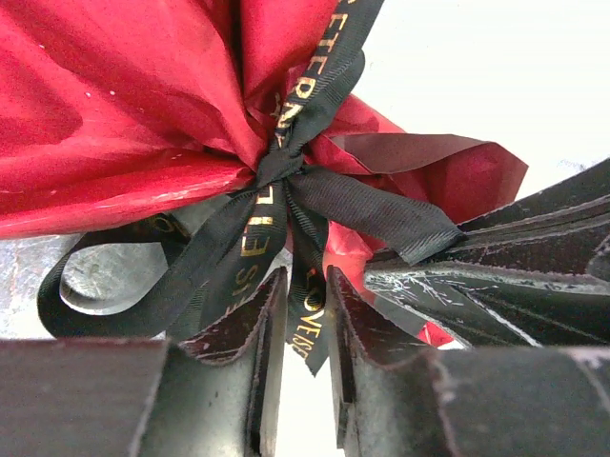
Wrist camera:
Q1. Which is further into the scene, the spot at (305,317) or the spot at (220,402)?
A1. the spot at (305,317)

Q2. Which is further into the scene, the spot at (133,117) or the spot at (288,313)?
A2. the spot at (288,313)

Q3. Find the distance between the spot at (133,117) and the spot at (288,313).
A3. approximately 8.4 cm

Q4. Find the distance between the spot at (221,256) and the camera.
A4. approximately 12.4 cm

